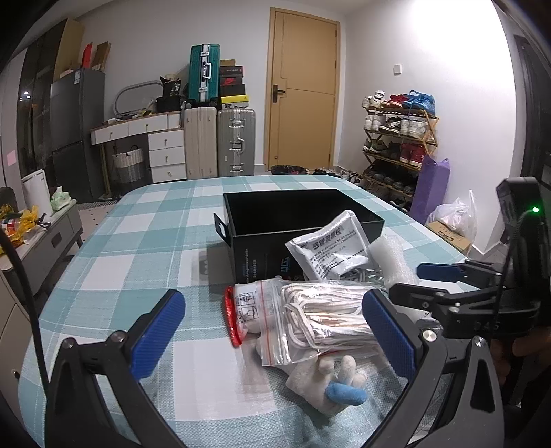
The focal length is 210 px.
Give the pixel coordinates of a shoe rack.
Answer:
(399, 138)

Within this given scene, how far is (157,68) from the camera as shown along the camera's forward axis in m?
1.504

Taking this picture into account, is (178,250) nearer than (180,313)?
No

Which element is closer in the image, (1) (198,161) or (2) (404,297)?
(2) (404,297)

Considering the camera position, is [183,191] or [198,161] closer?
[183,191]

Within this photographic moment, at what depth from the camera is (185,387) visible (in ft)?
0.391

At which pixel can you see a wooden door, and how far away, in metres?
[303,89], 2.132 metres

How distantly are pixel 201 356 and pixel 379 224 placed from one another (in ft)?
0.766

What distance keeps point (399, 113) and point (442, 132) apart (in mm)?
383

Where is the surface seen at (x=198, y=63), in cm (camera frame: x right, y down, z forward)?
(-67.9, -147.7, 136.0)

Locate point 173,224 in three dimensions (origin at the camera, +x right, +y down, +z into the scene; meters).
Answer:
(-0.182, -0.009, 0.350)

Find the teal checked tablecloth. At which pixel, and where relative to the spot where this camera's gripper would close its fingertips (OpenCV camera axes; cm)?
(137, 241), offset (-22.3, -1.5, 16.4)

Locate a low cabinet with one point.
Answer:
[44,237]

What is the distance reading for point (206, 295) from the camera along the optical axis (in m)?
0.214

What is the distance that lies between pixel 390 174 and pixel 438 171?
1.709ft

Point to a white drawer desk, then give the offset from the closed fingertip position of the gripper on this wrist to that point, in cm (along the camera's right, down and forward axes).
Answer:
(162, 148), offset (-102.9, -77.6, 150.9)

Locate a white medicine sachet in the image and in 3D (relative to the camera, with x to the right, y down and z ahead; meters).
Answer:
[330, 251], at (0.055, 0.022, 0.201)

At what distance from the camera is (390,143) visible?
1.552 metres

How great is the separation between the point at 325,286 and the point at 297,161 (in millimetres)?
2595

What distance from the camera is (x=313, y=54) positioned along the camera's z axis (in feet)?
6.251

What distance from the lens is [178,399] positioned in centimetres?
10.8

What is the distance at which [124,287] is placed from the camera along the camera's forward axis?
204 mm

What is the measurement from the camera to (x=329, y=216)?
0.335 metres
